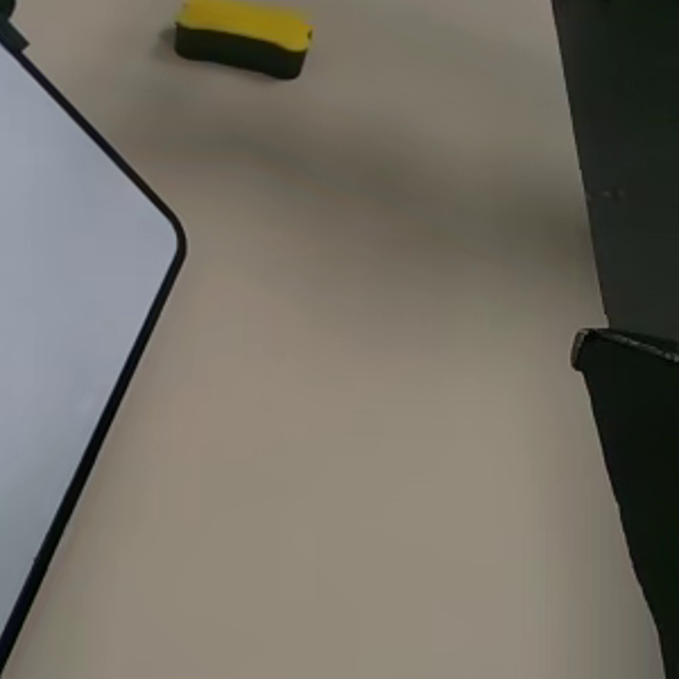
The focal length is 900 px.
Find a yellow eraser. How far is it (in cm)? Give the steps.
Location: (241, 35)
Edge pixels: (175, 21), (308, 49)
Span in the image = √((308 - 175)² + (49 - 21)²) = 136 px
Physical span ≈ 6.6 cm
Depth = focal length × physical span / span in the image = 900 × 6.6 / 136 = 43.7 cm
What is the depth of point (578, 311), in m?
0.349
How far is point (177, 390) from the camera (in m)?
0.297
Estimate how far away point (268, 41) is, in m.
0.434
